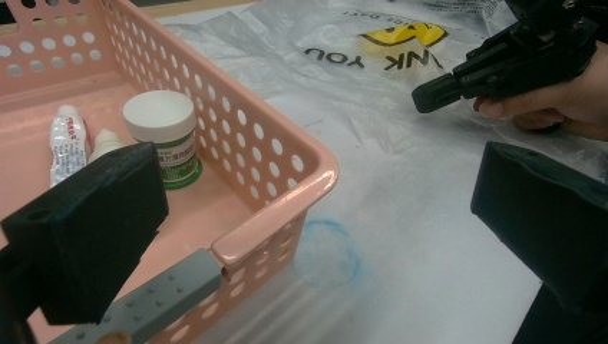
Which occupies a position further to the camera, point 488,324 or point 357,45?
point 357,45

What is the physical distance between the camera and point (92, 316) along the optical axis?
0.057 m

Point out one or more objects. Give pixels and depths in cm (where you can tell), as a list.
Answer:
- faint blue ring [326,251]
- jar [164,141]: 18.4 cm
- basket wall [273,154]: 16.2 cm

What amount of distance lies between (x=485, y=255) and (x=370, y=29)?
35.4cm

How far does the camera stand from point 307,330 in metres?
0.160

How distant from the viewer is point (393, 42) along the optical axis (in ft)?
1.370

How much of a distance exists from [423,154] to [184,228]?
204 mm

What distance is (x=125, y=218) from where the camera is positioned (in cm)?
6.6

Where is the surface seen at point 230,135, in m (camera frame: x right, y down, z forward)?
(-0.044, -0.022, 0.188)

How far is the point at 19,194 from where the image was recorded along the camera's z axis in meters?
0.197

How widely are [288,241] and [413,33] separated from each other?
38.0 centimetres

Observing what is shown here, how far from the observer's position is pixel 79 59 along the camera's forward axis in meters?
0.279

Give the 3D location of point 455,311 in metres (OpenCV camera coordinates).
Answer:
(0.088, 0.081, 0.177)

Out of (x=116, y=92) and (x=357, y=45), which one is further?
(x=357, y=45)

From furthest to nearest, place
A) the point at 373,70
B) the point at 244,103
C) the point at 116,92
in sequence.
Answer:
the point at 373,70 → the point at 116,92 → the point at 244,103

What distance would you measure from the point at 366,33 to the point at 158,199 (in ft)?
1.400

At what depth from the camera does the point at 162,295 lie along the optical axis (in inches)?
3.34

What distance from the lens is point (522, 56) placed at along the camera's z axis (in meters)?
0.251
